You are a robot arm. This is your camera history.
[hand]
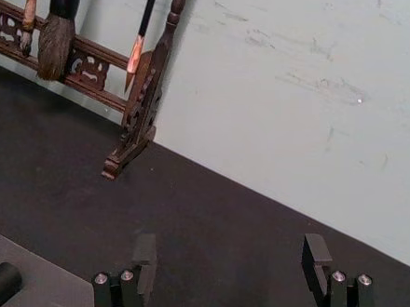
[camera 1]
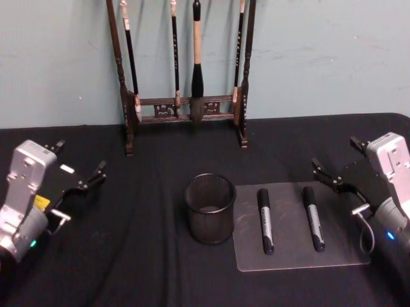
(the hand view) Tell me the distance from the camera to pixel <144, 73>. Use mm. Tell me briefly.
About 361 mm from the camera.
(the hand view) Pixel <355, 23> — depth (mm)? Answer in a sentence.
It's 332 mm away.
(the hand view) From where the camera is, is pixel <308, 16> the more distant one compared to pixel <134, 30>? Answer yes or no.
no
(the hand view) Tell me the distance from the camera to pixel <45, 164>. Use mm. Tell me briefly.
About 353 mm from the camera.
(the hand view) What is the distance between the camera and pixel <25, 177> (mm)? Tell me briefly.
Roughly 333 mm.
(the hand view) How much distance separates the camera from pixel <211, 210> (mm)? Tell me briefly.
Roughly 380 mm.
